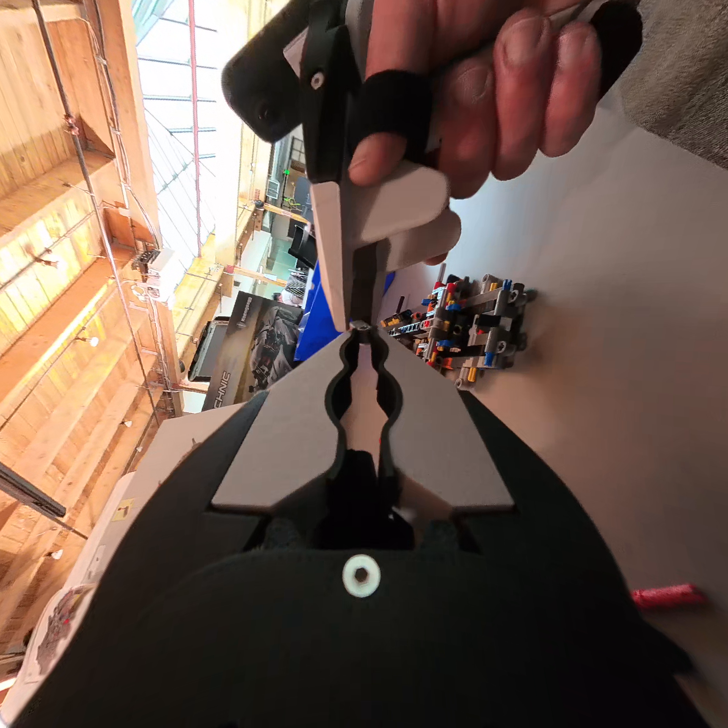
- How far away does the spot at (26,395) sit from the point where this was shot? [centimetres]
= 346.9
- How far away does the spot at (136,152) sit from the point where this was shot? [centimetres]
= 361.7
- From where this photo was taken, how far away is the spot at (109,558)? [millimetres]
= 410
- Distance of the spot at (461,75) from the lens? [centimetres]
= 12.8
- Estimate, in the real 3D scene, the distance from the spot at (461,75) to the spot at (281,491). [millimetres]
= 172
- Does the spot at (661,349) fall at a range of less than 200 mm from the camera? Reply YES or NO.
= YES
